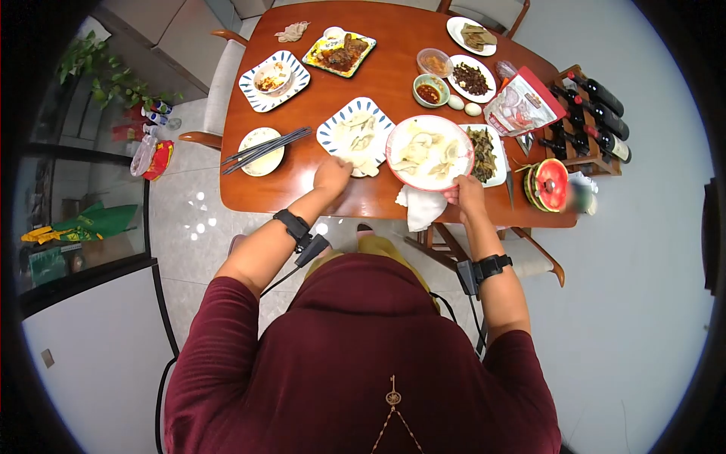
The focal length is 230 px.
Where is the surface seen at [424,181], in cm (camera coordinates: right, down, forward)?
(12.8, -12.3, 49.7)

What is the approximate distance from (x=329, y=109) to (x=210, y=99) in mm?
395

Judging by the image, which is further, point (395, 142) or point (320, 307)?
point (395, 142)

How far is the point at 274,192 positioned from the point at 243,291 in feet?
1.205

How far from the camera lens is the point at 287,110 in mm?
549

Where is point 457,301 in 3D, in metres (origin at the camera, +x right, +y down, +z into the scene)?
(0.669, 0.480, 1.567)

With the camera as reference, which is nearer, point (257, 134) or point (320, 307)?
point (320, 307)

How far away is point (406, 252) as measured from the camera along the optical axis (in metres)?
1.435

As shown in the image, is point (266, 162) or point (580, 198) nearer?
point (266, 162)

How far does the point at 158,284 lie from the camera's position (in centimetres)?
121.8

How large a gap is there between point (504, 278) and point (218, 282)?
1.498 ft

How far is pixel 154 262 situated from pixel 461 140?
81.58 inches

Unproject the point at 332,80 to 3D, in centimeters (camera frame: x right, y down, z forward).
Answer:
(-10.0, -45.3, 55.9)

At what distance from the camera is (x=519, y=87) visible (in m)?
0.421

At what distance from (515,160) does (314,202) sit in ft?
2.135

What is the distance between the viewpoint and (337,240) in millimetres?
1353

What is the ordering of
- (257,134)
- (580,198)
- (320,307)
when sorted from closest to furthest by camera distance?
(320,307), (257,134), (580,198)

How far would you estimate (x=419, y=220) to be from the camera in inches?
23.50

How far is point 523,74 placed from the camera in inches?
14.97

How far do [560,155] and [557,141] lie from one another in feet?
0.186

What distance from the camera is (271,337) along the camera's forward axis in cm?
24.1

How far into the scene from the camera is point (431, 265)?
57.78 inches

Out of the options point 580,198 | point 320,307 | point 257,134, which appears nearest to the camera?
point 320,307
